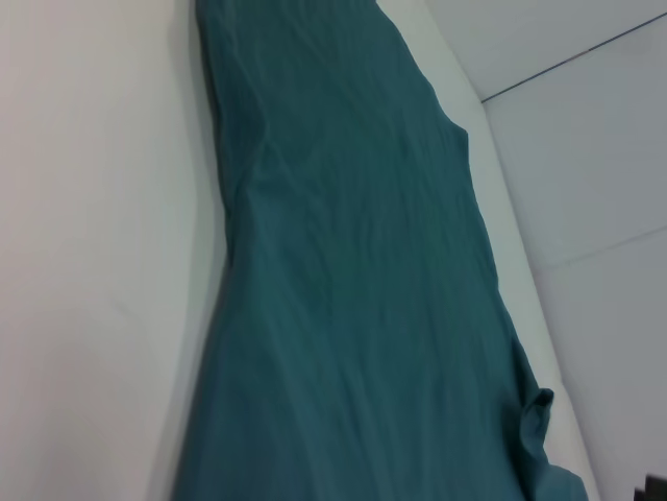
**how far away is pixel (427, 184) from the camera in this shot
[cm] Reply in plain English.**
The z-distance from the camera to pixel (427, 184) is 63.2cm.

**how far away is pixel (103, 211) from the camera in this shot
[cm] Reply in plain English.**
The z-distance from the camera to pixel (103, 211) is 22.1cm.

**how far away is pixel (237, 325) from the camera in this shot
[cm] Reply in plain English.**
The z-distance from the camera to pixel (237, 325) is 25.0cm.

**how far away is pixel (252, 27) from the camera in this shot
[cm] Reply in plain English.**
The z-distance from the camera to pixel (252, 27) is 38.6cm.

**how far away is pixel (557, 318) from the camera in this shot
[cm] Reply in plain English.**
The z-distance from the camera to pixel (557, 318) is 98.7cm.

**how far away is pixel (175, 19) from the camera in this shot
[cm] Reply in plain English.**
The z-distance from the camera to pixel (175, 19) is 31.2cm.

